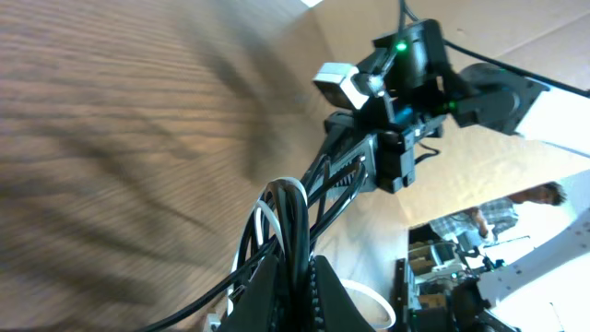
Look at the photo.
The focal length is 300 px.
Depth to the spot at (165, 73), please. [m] It's about 0.265 m away.
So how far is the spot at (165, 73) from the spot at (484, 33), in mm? They're about 884 mm apart.
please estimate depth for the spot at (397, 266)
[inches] It's about 27.4 in away.
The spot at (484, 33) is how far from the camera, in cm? That's 81.5 cm.
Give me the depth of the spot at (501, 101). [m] It's 0.294 m away.
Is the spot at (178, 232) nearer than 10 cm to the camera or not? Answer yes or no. No
